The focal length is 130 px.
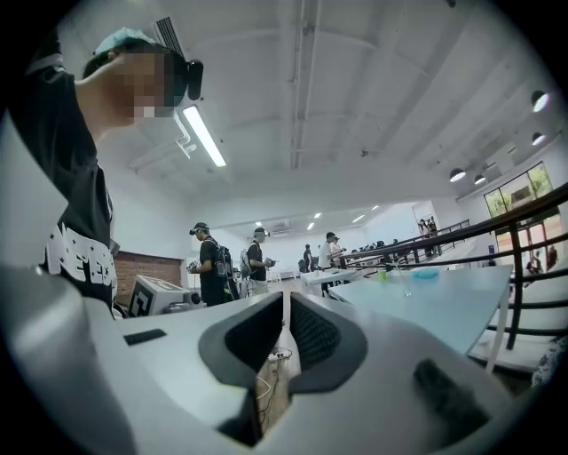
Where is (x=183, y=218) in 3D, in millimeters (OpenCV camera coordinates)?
(-2727, -311, 3148)

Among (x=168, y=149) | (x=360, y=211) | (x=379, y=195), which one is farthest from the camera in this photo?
(x=360, y=211)

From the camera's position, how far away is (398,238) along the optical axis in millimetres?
4796

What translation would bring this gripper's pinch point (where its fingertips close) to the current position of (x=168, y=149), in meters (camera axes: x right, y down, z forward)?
(-1.907, -1.370, 1.514)

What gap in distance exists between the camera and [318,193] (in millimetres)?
3364

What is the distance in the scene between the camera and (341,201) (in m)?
3.331

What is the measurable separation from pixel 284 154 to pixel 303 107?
3.639 ft

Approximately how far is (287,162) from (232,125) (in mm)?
1544

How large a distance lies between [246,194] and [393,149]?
470.3cm

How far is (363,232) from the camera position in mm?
5175

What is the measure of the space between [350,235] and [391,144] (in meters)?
3.597

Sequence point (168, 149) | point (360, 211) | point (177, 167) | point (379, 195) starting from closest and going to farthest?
point (168, 149) → point (177, 167) → point (379, 195) → point (360, 211)

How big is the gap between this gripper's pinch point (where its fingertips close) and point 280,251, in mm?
5241

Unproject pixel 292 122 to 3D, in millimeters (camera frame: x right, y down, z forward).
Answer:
(146, -1965, 2090)

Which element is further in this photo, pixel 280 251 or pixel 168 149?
pixel 280 251

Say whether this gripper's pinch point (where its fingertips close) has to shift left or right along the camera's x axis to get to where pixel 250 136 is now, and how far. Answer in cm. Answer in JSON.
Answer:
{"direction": "left", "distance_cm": 68.3}

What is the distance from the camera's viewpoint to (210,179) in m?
3.309

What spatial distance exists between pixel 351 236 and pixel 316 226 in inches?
60.59

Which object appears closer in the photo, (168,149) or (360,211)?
(168,149)

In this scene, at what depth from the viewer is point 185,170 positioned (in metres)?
2.702

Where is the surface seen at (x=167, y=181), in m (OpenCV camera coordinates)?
(-2.914, -1.194, 2.640)

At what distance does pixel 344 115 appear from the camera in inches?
85.52

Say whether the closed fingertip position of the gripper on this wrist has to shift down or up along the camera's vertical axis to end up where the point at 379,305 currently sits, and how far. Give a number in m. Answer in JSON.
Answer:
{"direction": "down", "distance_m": 0.382}

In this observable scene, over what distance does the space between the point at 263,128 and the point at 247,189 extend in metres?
1.569

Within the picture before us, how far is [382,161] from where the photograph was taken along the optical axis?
361.0 centimetres

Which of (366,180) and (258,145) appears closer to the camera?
(258,145)

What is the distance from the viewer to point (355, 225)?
5.222 metres
